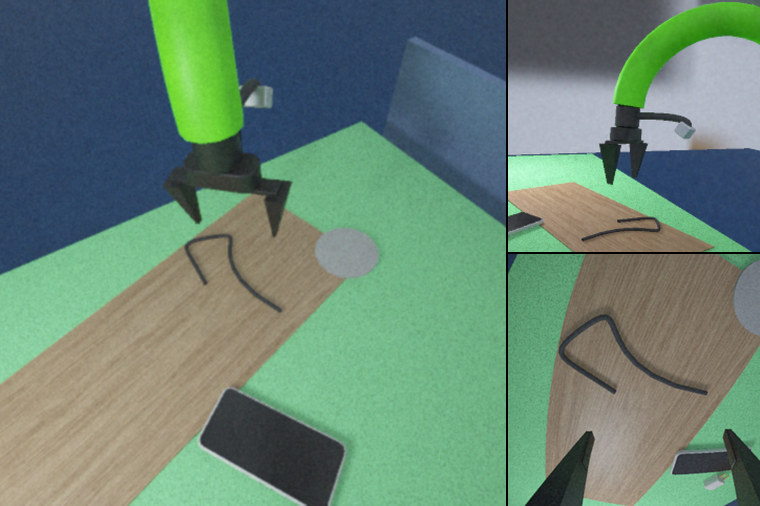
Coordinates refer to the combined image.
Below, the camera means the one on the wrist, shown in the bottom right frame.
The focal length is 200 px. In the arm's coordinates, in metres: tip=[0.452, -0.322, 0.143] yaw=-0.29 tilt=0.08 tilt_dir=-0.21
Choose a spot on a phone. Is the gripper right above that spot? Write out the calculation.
Phone: pixel (700, 461)
Going straight down, the gripper lands at: (650, 366)
Offset right in the image ≈ 0.084 m
Offset up in the image ≈ -0.196 m
Image right, in the arm's axes = (cos(yaw), sin(yaw)) = (cos(-0.29), sin(-0.29)) = (0.958, -0.286)
Image up, in the arm's axes = (-sin(yaw), cos(yaw)) = (0.286, 0.958)
Move = offset right × image right + offset up × image up = 0.084 × (0.958, -0.286) + (-0.196) × (0.286, 0.958) = (0.024, -0.212) m
Goal = tip + move = (0.452, -0.322) + (0.024, -0.212) = (0.476, -0.534) m
Distance to move = √(0.024² + (-0.212)²) = 0.213 m
Lined up (within 0.02 m)? 0.213 ≥ 0.02, so no
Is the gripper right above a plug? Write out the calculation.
Plug: pixel (714, 481)
Going straight down, the gripper lands at: (650, 366)
Offset right in the image ≈ 0.127 m
Offset up in the image ≈ -0.281 m
Image right, in the arm's axes = (cos(yaw), sin(yaw)) = (cos(-0.29), sin(-0.29)) = (0.958, -0.286)
Image up, in the arm's axes = (-sin(yaw), cos(yaw)) = (0.286, 0.958)
Move = offset right × image right + offset up × image up = 0.127 × (0.958, -0.286) + (-0.281) × (0.286, 0.958) = (0.041, -0.306) m
Goal = tip + move = (0.452, -0.322) + (0.041, -0.306) = (0.493, -0.628) m
Distance to move = √(0.041² + (-0.306)²) = 0.309 m
Lined up (within 0.02 m)? 0.309 ≥ 0.02, so no
